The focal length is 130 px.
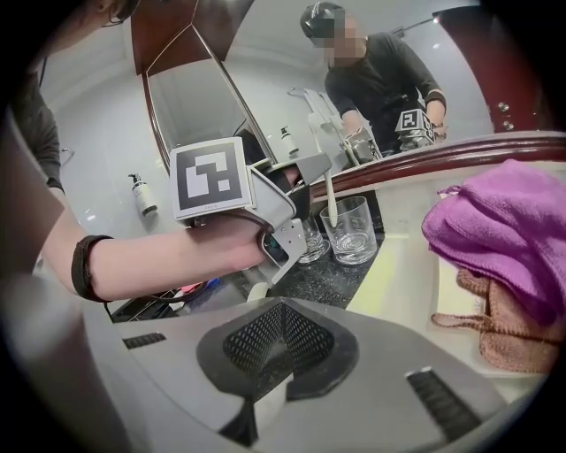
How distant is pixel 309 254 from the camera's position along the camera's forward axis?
0.265 metres

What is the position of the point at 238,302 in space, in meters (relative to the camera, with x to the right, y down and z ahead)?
(-0.096, 0.151, 0.247)

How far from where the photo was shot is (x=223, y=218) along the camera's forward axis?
0.122 m

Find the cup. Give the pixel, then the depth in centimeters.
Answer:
(355, 231), 18.4 centimeters

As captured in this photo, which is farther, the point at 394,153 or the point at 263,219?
the point at 394,153

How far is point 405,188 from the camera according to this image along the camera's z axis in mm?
154

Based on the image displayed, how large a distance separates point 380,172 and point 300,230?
0.533 ft

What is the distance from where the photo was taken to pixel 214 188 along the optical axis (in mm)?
94

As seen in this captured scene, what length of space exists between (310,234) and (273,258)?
0.406ft

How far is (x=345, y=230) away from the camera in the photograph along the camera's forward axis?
0.189 meters

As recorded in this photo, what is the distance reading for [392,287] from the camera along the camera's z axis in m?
0.131

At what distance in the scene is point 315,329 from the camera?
0.070m

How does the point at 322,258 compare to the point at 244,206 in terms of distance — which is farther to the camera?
the point at 322,258

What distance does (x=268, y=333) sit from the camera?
0.085m

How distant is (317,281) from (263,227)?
0.140m

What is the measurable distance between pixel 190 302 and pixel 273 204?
427 millimetres

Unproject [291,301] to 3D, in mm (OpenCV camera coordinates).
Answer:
(5, 58, 99)

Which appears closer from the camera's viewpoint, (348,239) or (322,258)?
(348,239)
